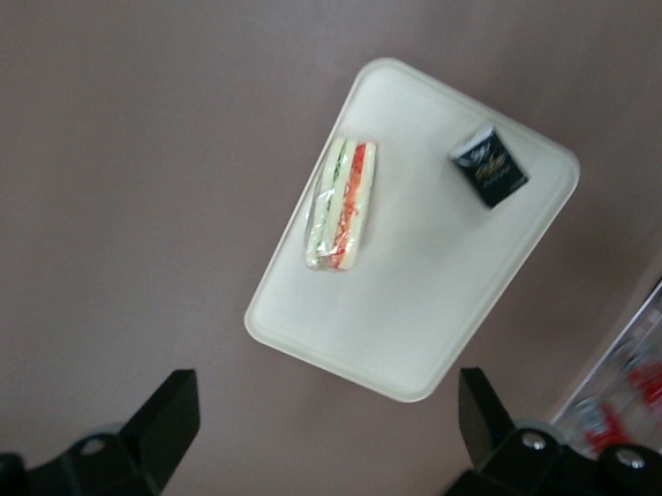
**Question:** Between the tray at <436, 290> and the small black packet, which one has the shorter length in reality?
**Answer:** The small black packet.

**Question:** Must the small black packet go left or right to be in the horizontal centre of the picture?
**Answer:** Left.

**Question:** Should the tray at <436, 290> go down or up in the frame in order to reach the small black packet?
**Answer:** Up.

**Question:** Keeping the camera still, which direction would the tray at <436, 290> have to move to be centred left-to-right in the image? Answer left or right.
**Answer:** Left.

